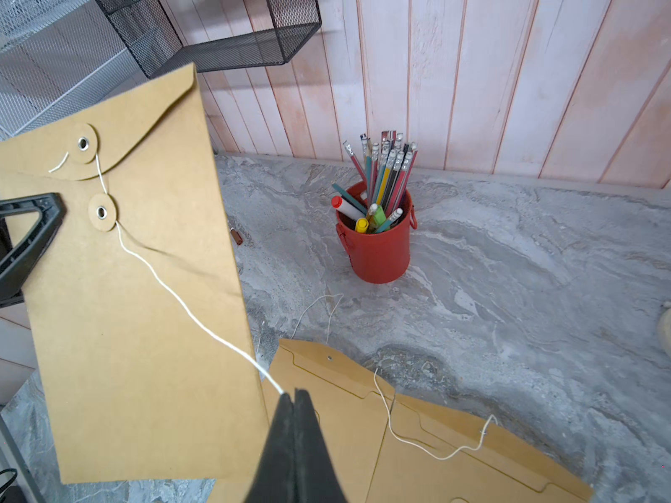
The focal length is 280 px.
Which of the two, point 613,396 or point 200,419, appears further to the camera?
point 613,396

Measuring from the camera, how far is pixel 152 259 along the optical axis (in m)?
0.161

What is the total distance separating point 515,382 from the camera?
353 millimetres

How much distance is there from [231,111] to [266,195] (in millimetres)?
280

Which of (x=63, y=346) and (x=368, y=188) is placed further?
(x=368, y=188)

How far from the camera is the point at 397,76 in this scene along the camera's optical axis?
496mm

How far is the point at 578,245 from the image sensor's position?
1.403 feet

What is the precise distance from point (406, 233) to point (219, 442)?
305 mm

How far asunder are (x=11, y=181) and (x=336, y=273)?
1.290 feet

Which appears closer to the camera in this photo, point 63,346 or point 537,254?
point 63,346

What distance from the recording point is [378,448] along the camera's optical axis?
0.333m

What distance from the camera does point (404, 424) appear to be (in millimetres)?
342

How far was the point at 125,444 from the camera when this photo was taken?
0.174 metres

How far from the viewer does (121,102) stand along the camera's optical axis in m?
0.150

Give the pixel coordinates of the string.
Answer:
(188, 311)

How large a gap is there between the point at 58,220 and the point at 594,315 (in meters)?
0.534

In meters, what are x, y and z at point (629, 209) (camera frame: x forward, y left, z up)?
(0.442, -0.390, 0.053)

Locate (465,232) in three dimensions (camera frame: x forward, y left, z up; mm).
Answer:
(472, -197, 28)

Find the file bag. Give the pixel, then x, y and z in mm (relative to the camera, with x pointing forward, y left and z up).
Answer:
[128, 348], at (167, 136, -59)
